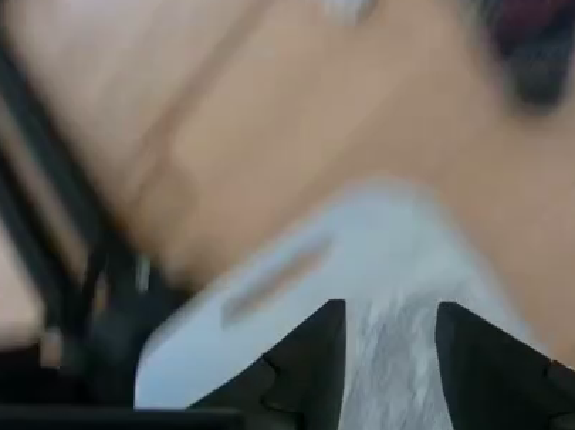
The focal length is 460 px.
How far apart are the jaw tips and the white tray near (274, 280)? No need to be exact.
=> 148 mm
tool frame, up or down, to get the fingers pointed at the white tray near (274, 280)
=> down
